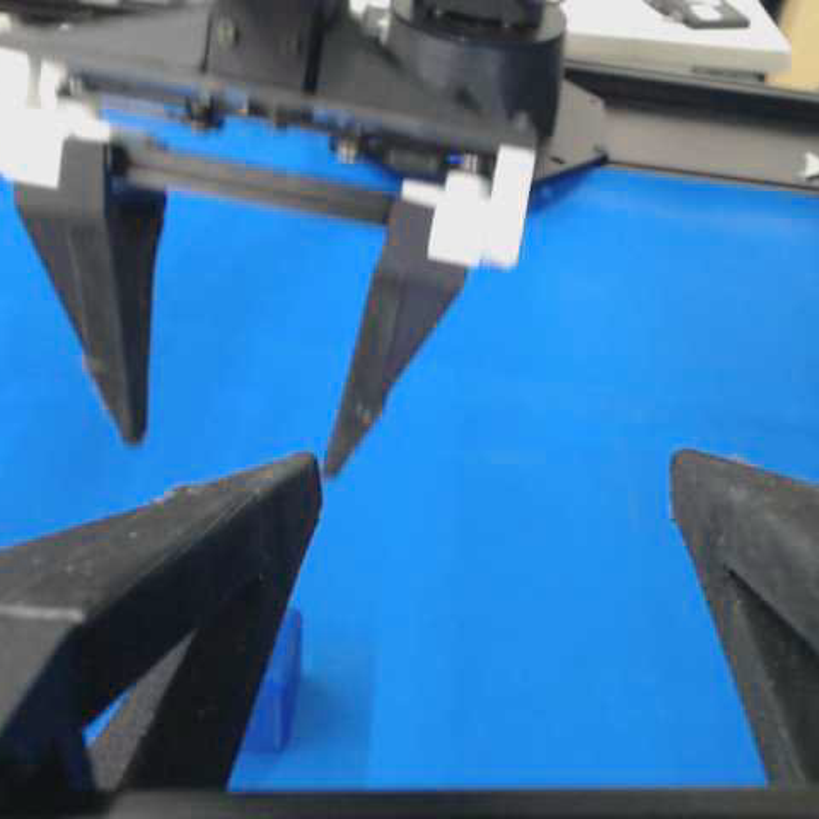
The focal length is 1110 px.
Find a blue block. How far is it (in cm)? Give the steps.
Location: (273, 708)
Endpoints: (262, 751), (301, 628)
Size in the image = √((301 - 262)² + (751 - 628)²) = 129 px
Real size ≈ 4.8 cm
Depth = focal length · real size / size in the image = 1110 · 4.8 / 129 = 41.3 cm
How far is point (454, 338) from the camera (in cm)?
61.8
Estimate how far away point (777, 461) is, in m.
0.58
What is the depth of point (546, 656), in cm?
46.9
